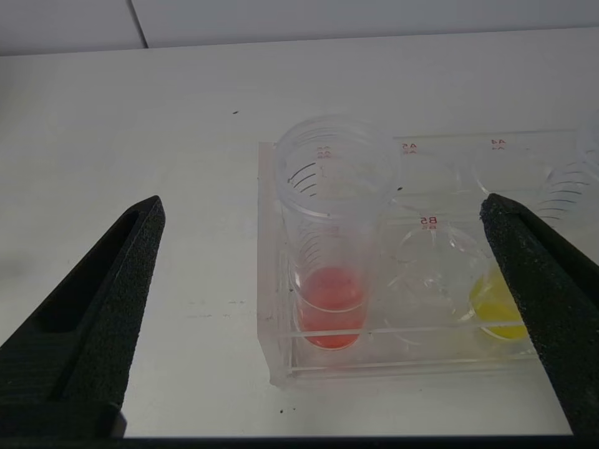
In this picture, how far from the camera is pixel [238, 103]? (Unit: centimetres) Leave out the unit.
29.1

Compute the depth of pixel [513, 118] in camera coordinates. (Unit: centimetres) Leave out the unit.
28.0

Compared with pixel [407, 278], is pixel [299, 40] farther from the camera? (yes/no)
yes

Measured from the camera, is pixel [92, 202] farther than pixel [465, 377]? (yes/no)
yes

